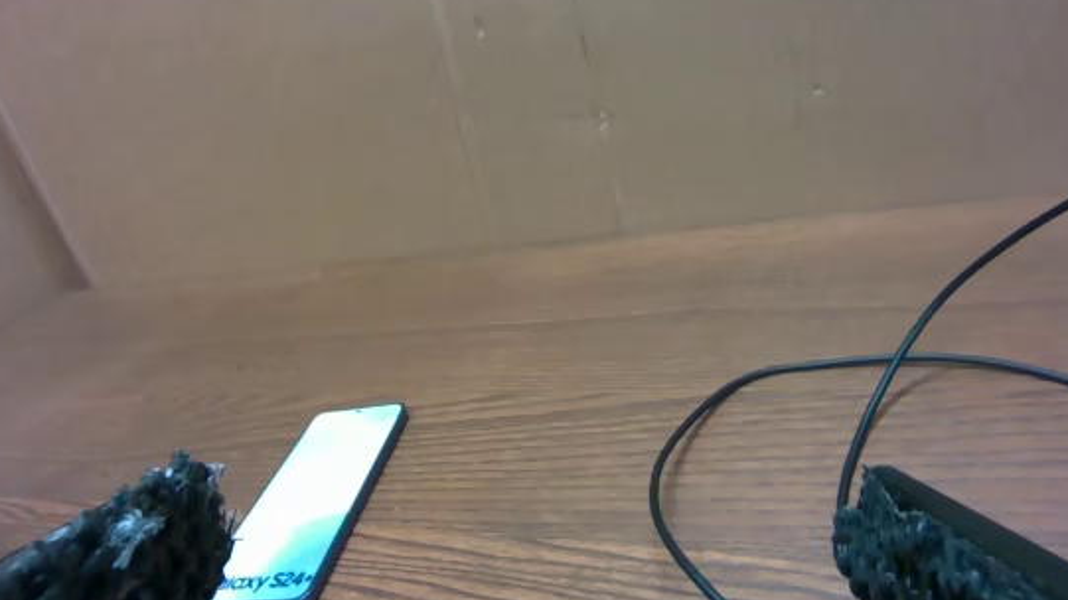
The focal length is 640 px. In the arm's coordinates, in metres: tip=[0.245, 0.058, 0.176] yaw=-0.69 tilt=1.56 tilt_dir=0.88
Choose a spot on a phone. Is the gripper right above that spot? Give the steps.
Phone: at (305, 514)
Going straight down, the gripper lands: below the image
Offset right in the image ≈ -0.195 m
Offset up in the image ≈ 0.210 m
Image right, in the arm's axes = (cos(yaw), sin(yaw)) = (cos(-0.69), sin(-0.69)) = (0.771, -0.637)
Image up, in the arm's axes = (-sin(yaw), cos(yaw)) = (0.637, 0.771)
Move = offset right · image right + offset up · image up = -0.195 · (0.771, -0.637) + 0.210 · (0.637, 0.771) = (-0.017, 0.286) m
New position = tip + move = (0.245, 0.058) + (-0.017, 0.286) = (0.228, 0.344) m
Length of the move = √((-0.017)² + 0.286²) = 0.287 m
Lined up (within 0.02 m)? 0.287 ≥ 0.02, so no
